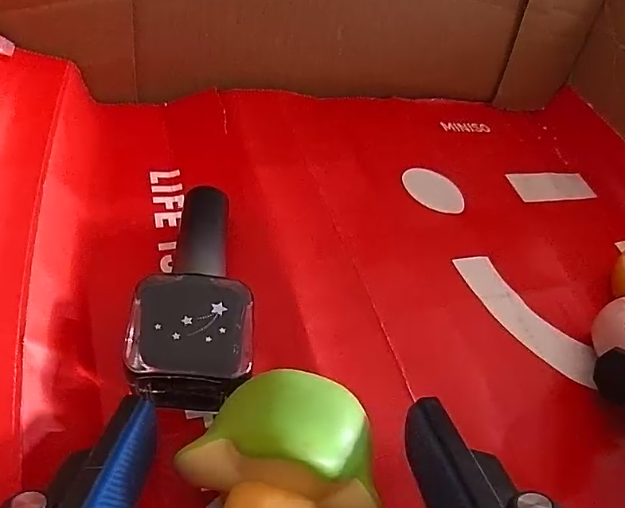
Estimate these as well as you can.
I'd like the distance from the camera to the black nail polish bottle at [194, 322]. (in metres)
0.126 meters.
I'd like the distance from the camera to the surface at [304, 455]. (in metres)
0.093 meters.
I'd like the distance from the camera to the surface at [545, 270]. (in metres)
0.201 meters.
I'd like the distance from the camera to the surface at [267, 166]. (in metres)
0.202 meters.
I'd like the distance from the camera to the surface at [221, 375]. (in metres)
0.120 meters.
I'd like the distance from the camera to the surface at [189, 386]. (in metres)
0.119 meters.
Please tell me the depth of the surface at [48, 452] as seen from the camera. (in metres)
0.101 meters.
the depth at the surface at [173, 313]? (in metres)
0.127 meters.
